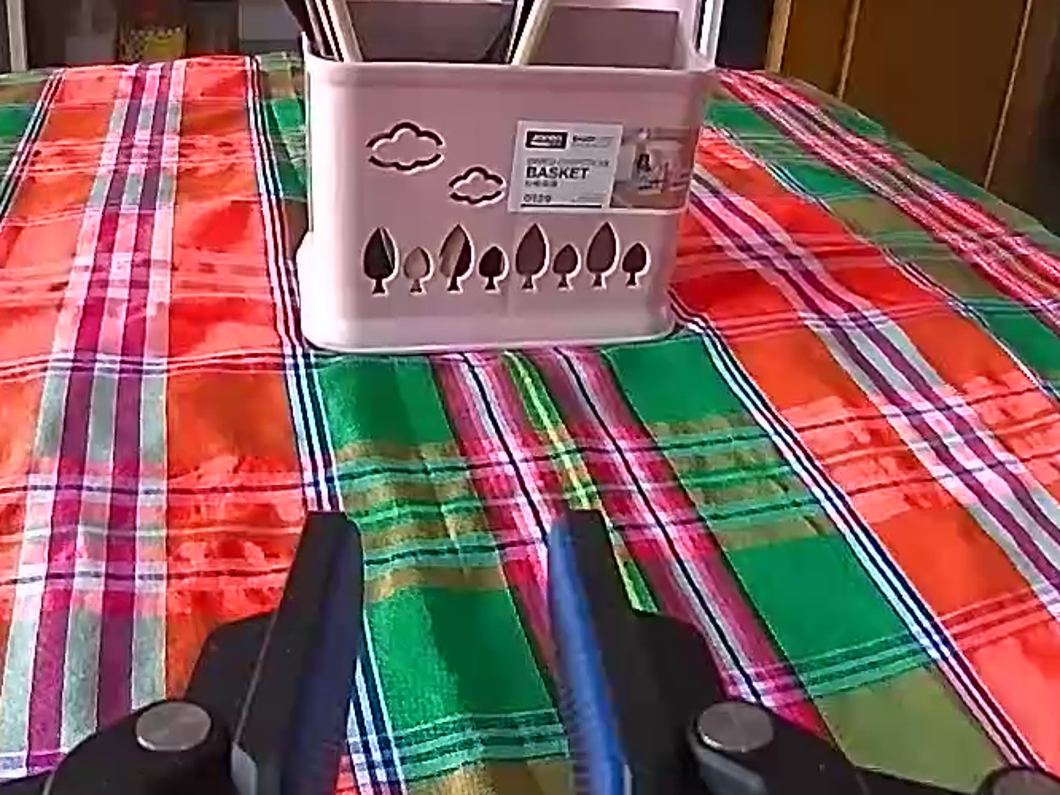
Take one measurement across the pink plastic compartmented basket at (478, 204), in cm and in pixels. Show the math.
Actual span ≈ 13.9 cm
Edges: (307, 142), (694, 153)
Span in pixels = √((694 - 307)² + (153 - 142)²) = 387 px
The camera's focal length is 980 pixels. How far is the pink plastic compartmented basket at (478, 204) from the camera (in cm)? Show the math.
Distance = focal length × actual span / span in pixels = 980 × 13.9 / 387 = 35.2 cm
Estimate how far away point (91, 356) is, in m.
0.333
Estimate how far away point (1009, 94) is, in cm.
174.0
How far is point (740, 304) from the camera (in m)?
0.403
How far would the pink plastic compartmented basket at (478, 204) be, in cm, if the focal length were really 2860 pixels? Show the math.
Distance = focal length × actual span / span in pixels = 2860 × 13.9 / 387 = 102.7 cm
